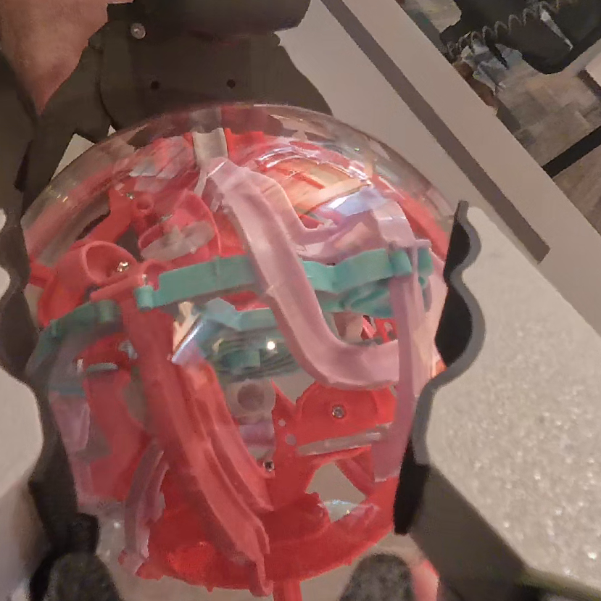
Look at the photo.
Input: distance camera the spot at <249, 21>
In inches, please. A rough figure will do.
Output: Estimated at 6 inches.
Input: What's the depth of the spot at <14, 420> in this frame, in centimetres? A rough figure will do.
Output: It's about 7 centimetres away.
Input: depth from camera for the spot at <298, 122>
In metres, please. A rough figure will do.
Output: That's 0.17 metres.
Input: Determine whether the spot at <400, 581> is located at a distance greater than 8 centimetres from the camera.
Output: no
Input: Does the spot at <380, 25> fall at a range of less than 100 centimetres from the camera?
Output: yes
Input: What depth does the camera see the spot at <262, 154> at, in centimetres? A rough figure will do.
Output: 16 centimetres from the camera.
